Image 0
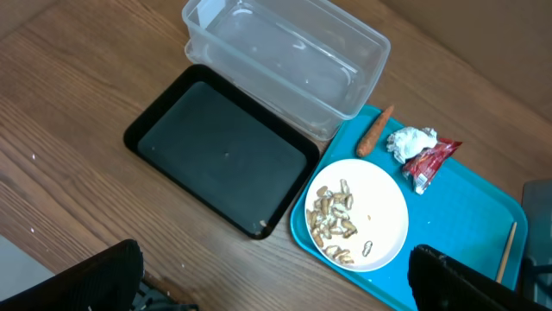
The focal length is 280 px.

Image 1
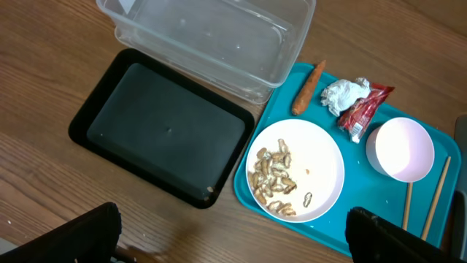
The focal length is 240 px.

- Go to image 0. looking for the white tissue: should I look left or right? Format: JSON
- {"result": "right"}
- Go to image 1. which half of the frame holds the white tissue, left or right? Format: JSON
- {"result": "right"}
